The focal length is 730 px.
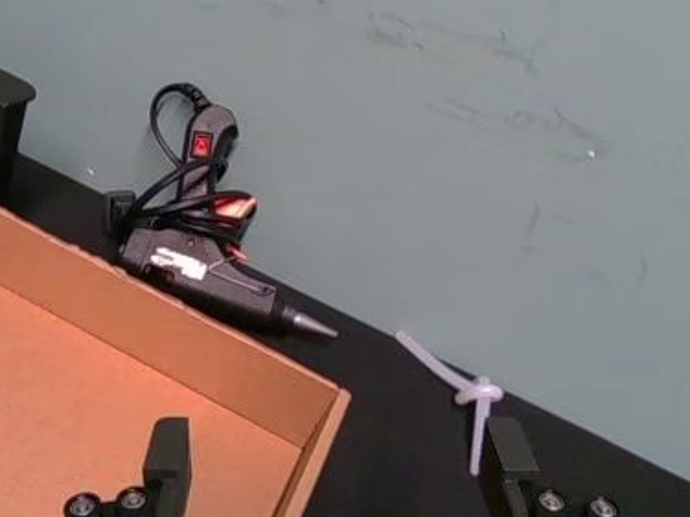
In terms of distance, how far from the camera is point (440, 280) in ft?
1.378

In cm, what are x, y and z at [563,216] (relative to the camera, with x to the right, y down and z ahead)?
(11.5, -2.3, 38.5)

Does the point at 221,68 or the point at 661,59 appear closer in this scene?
the point at 661,59

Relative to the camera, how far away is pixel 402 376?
1.360 ft

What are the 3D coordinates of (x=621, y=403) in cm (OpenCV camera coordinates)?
(15.7, 8.2, 42.3)

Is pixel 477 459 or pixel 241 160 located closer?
pixel 477 459

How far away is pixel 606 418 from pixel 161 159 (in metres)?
0.305

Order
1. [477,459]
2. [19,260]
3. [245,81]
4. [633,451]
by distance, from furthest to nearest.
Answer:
[633,451], [245,81], [477,459], [19,260]

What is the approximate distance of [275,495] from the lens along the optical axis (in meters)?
0.309

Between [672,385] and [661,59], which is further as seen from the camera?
[672,385]

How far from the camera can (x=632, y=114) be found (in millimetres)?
355

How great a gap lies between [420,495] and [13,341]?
7.84 inches

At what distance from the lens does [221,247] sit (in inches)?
15.31

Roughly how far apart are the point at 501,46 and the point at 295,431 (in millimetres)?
211

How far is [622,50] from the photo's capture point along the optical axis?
344mm

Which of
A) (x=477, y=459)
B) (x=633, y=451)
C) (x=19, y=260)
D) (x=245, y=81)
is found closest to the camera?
(x=19, y=260)

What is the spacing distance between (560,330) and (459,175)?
0.106 m

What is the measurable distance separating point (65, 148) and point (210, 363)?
0.680 ft

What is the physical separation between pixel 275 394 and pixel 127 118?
205mm

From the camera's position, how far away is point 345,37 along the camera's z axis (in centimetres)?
37.6

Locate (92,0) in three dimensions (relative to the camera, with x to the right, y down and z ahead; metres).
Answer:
(-0.147, -0.150, 0.408)

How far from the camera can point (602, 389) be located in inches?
16.60

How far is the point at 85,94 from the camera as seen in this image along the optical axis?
43.4 cm
